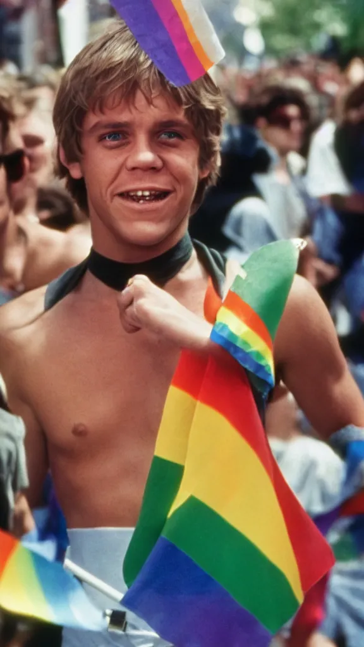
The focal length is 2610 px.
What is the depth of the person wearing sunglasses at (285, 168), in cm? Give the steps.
Edge pixels: (288, 88), (240, 261)
Real size ≈ 23.5 cm
Apparent size = √((288 − 240)² + (261 − 88)²) = 180 px
Depth = focal length × real size ÷ apparent size = 2610 × 23.5 ÷ 180 = 340.8 cm
